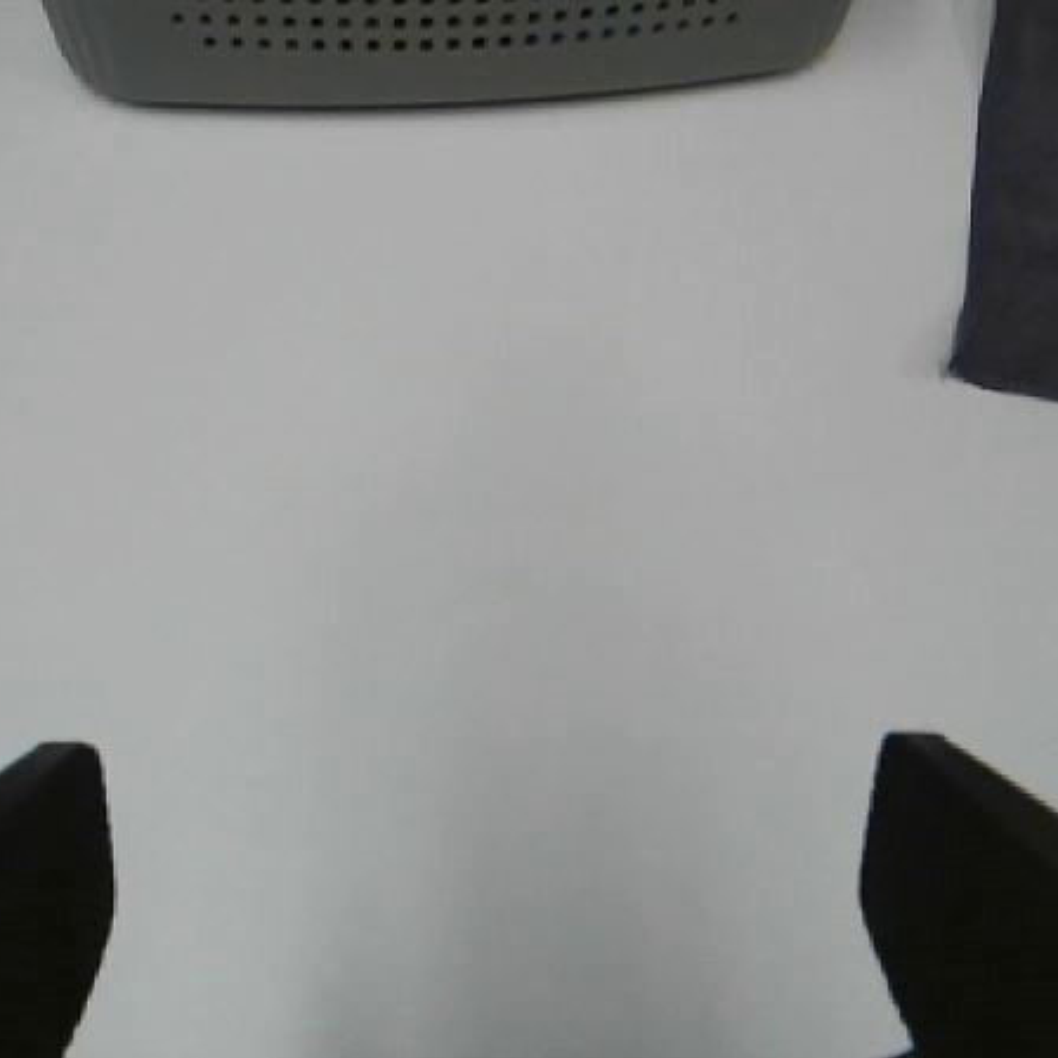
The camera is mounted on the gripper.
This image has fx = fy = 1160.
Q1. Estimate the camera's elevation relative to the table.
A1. about 13.7 inches

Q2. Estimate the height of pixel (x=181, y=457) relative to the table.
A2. about 0.0 inches

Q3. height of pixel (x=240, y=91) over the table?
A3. about 0.6 inches

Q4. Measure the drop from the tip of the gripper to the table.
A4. about 9.0 inches

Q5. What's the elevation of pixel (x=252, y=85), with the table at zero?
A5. about 0.8 inches

